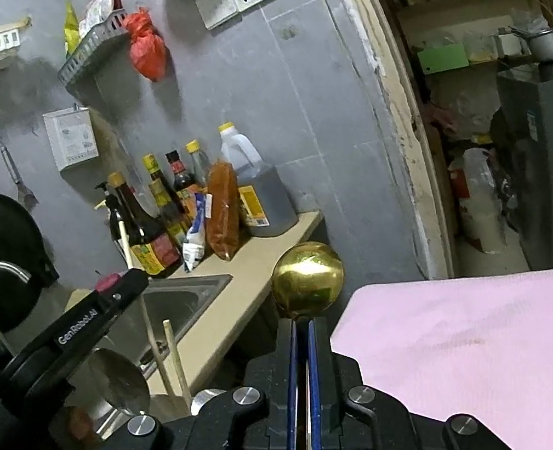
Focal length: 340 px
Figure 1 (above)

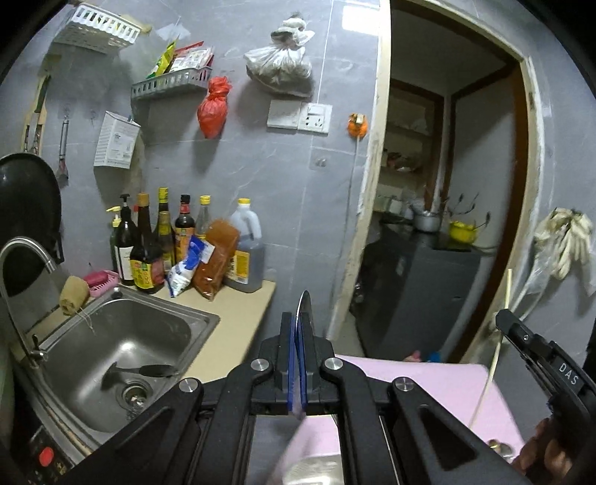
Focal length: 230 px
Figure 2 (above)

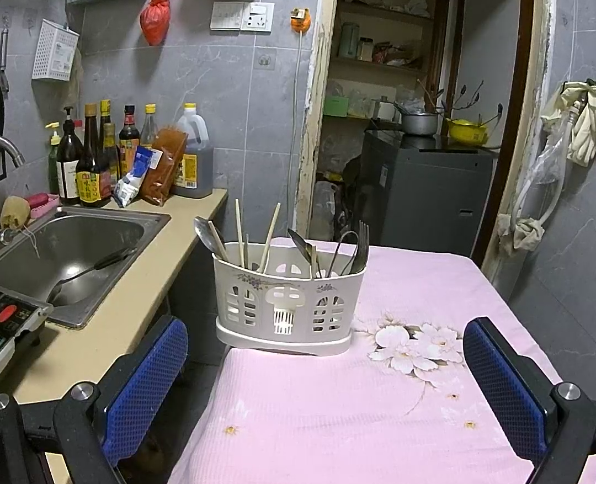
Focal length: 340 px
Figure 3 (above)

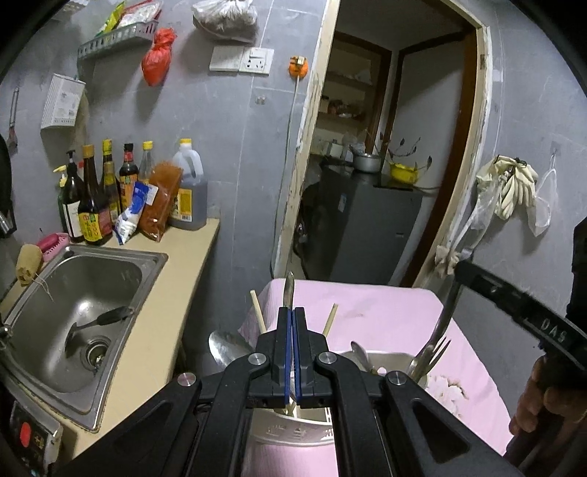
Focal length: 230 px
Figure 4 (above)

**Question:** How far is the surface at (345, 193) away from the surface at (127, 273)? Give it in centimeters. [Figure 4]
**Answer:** 107.4 centimeters.

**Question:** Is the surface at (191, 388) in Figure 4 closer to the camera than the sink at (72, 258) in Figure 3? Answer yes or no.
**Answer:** Yes.

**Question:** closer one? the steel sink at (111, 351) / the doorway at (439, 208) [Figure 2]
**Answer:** The steel sink.

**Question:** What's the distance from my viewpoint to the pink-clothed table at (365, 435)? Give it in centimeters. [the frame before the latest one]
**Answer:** 32.3 centimeters.

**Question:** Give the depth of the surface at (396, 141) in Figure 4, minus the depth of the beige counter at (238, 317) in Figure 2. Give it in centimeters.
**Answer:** 95.0 centimeters.

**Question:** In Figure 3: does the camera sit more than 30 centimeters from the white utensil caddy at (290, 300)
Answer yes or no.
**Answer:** Yes.

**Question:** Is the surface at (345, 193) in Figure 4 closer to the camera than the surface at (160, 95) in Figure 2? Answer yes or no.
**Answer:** No.

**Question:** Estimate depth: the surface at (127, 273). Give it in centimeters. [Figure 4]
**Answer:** 43.8 centimeters.

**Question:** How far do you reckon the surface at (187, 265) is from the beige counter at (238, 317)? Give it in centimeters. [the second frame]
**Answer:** 20.3 centimeters.

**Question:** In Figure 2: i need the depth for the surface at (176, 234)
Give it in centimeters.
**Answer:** 63.2 centimeters.

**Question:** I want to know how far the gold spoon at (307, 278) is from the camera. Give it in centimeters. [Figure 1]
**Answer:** 13.0 centimeters.

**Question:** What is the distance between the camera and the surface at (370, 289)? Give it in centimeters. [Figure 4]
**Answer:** 51.0 centimeters.

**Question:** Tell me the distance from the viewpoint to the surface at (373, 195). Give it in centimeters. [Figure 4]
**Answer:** 108.8 centimeters.

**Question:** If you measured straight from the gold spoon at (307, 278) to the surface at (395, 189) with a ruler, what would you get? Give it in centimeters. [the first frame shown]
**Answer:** 56.8 centimeters.

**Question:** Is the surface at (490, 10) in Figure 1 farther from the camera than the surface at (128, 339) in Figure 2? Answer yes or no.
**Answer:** Yes.

